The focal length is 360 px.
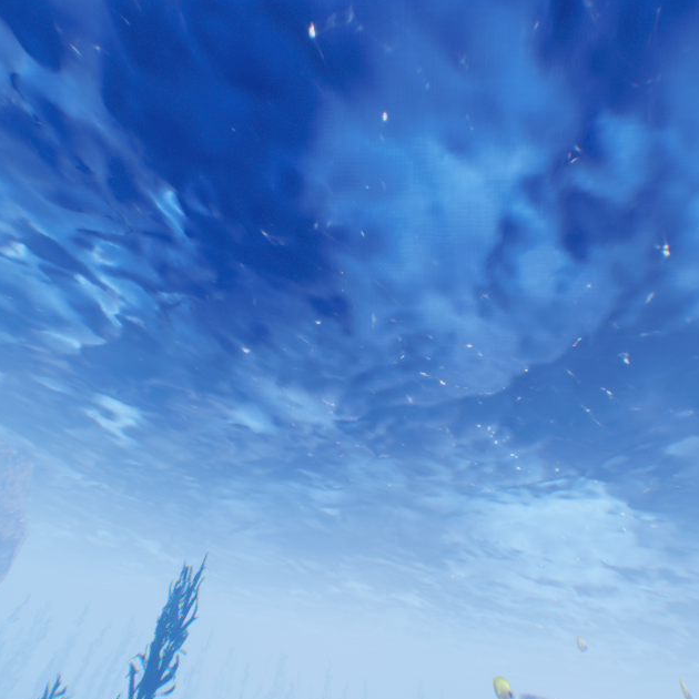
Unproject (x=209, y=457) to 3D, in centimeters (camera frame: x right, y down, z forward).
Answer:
(-649, 500, 1641)

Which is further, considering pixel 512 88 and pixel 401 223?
pixel 401 223

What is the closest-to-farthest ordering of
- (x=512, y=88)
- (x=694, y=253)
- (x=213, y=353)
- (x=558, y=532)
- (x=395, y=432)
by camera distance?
(x=512, y=88)
(x=694, y=253)
(x=213, y=353)
(x=395, y=432)
(x=558, y=532)

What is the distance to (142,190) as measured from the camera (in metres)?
7.39

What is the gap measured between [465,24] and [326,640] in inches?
3490

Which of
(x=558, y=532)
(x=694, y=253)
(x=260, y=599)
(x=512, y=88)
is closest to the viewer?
(x=512, y=88)

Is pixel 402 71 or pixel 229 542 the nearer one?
pixel 402 71

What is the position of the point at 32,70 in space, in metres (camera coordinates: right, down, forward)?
(-5.44, -4.79, 6.14)

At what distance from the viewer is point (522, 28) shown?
4769mm

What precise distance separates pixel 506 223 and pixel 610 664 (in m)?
52.0

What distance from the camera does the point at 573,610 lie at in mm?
24575

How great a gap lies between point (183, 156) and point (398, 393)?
310 inches

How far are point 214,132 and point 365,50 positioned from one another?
115 inches

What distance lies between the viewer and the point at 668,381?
28.3ft

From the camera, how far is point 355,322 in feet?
29.5

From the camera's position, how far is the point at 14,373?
544 inches

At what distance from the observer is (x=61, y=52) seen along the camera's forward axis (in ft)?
19.3

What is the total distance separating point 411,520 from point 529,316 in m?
13.6

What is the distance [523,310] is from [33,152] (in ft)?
35.1

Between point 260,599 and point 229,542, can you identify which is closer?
point 229,542

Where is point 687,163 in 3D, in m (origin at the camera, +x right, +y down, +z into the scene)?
(5.24, -2.88, 5.51)

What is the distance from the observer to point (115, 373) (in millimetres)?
12592

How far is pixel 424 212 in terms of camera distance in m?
6.73
